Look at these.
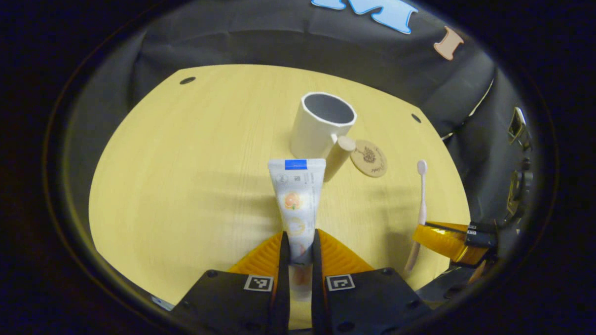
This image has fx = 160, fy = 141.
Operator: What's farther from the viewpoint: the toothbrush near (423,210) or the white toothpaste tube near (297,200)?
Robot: toothbrush
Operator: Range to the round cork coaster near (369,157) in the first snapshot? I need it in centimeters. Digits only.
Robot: 30.8
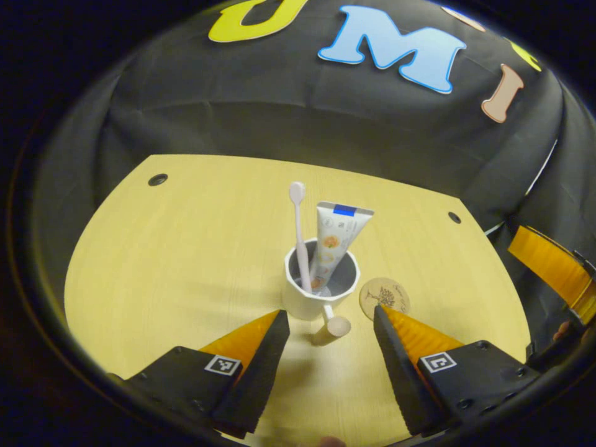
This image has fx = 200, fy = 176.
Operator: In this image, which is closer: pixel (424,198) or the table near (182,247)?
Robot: table near (182,247)
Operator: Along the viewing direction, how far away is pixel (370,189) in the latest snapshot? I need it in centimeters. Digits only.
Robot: 55.6
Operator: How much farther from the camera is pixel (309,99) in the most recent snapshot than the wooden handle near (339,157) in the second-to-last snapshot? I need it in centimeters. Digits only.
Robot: 27.0
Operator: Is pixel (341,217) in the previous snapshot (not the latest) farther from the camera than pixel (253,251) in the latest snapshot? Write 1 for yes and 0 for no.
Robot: 0
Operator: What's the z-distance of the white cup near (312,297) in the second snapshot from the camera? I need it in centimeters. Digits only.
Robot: 18.3
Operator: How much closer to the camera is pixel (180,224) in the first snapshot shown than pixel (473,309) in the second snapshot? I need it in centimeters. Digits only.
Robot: 11.2
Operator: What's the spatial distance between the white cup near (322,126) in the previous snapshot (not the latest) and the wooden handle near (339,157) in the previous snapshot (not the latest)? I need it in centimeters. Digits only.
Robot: 5.1
